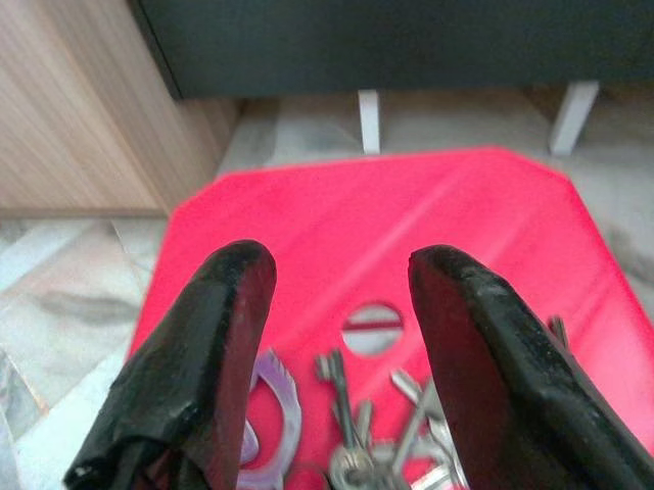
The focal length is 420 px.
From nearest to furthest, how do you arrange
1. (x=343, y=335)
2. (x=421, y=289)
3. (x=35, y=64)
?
(x=421, y=289) → (x=343, y=335) → (x=35, y=64)

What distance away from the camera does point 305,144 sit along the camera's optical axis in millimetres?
1016

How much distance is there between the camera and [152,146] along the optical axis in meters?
0.741

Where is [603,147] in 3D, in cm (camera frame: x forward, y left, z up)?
(86.7, -59.7, 20.1)

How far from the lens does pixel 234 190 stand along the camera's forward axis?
28.3cm

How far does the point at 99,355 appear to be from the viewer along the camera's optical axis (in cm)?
73.6

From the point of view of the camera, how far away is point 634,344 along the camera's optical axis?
17.9 cm

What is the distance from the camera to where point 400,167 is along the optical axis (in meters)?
0.268

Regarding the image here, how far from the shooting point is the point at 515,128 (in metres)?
0.939

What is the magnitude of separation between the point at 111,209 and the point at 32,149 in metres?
0.174

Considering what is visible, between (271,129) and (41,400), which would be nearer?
(41,400)

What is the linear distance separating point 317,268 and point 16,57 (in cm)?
59.7

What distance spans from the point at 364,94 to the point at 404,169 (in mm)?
614

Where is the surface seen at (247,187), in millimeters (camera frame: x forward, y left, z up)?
(282, 52, 37)

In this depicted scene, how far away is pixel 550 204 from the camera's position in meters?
0.235

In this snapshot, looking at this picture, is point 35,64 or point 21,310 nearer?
point 35,64

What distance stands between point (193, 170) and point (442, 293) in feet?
2.847

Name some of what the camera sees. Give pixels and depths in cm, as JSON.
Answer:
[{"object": "keys", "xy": [354, 464], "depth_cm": 15.9}]
